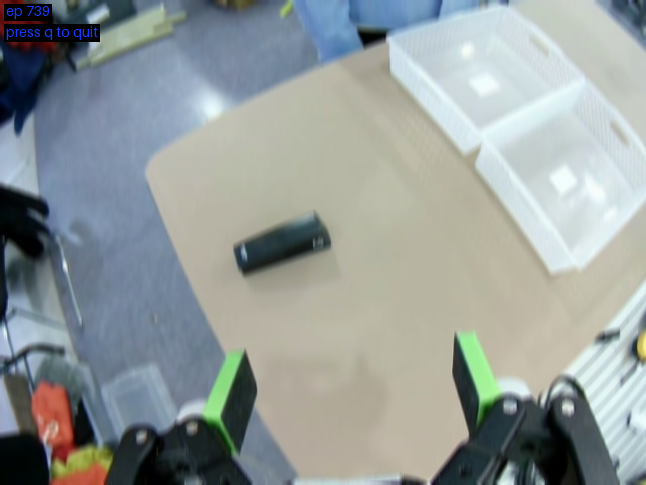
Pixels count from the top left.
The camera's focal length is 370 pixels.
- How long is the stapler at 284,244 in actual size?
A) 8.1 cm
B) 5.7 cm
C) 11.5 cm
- C
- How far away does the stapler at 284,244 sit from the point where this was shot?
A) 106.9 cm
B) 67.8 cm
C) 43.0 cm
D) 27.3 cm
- C
